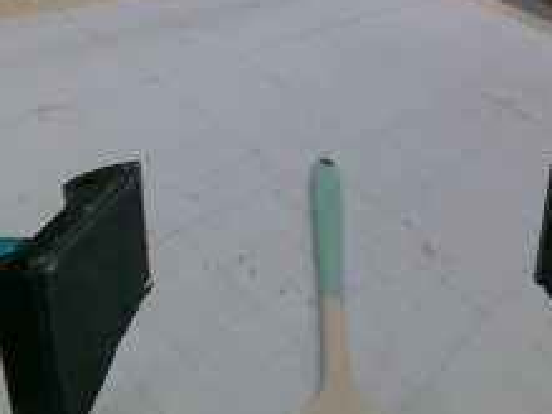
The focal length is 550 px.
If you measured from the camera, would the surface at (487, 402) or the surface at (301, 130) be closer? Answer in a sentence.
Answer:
Measured from the camera, the closer of the surface at (487, 402) and the surface at (301, 130) is the surface at (487, 402).
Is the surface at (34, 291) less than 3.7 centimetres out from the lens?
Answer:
no
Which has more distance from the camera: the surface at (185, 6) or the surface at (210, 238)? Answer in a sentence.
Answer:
Of the surface at (210, 238) and the surface at (185, 6), the one sitting further away is the surface at (185, 6).
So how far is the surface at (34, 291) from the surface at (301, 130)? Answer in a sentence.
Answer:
The estimated distance from the surface at (301, 130) to the surface at (34, 291) is 29.0 centimetres.
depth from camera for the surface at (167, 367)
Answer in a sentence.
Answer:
The camera's distance to the surface at (167, 367) comes out to 21.3 centimetres.
